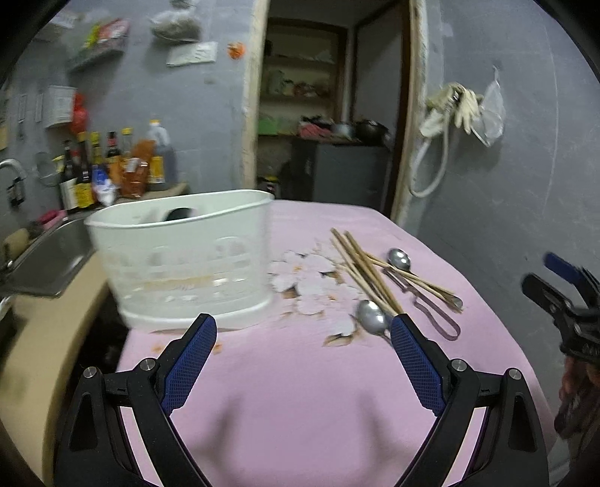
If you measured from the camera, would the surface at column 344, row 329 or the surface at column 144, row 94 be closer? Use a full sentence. Looking at the surface at column 344, row 329 and the surface at column 144, row 94, what sits nearer the lens is the surface at column 344, row 329.
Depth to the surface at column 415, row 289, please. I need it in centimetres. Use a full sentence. Along the camera's viewing axis, the surface at column 415, row 289 is 29.0 cm out.
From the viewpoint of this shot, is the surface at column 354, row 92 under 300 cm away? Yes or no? Yes
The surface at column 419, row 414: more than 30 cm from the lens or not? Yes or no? No
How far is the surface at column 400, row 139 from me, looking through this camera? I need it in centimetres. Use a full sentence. The estimated depth of the surface at column 400, row 139 from the camera is 92.9 cm.
